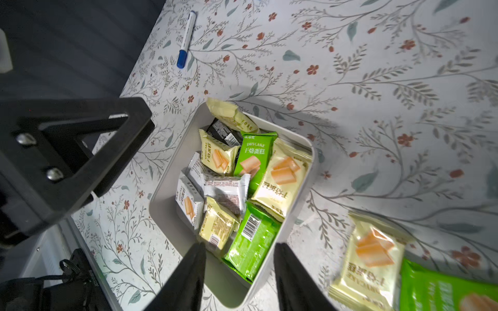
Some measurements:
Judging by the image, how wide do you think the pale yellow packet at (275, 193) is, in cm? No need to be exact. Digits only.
4
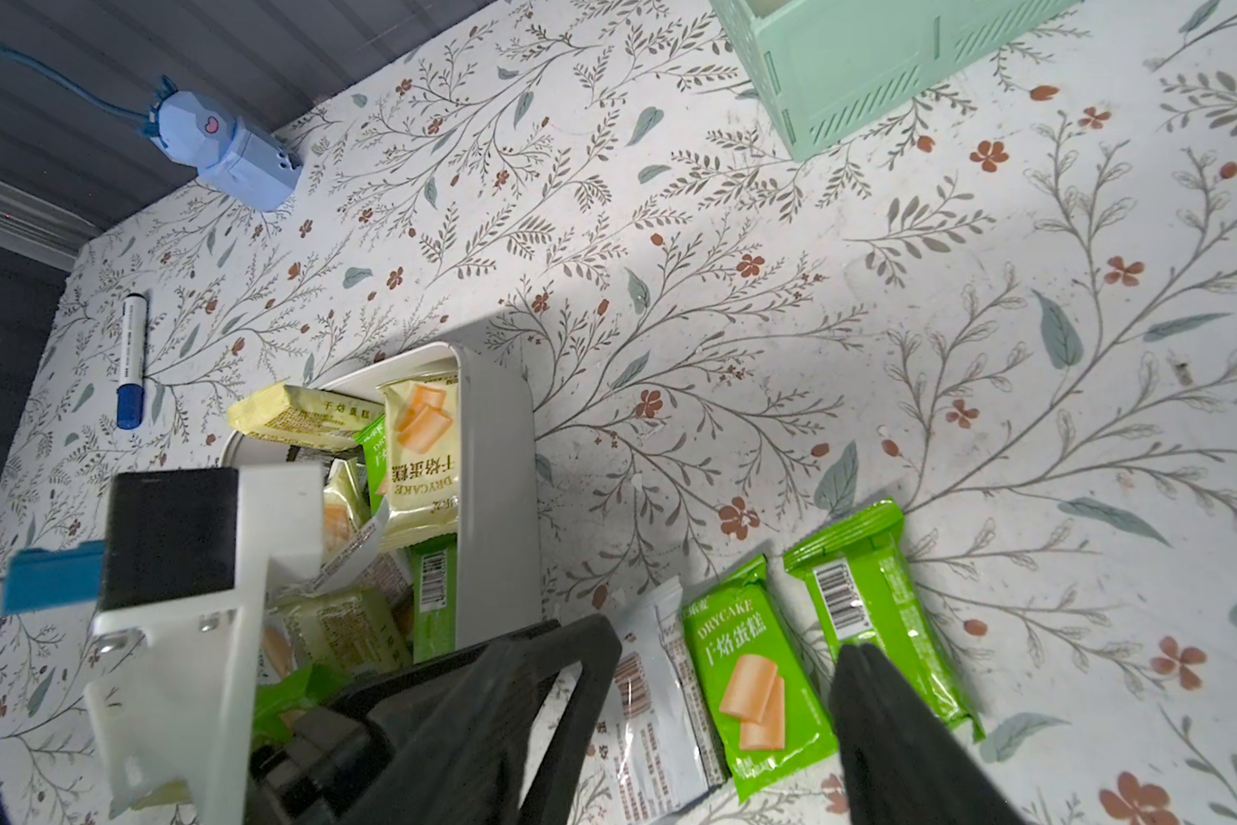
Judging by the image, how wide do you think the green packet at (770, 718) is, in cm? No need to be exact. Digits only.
4
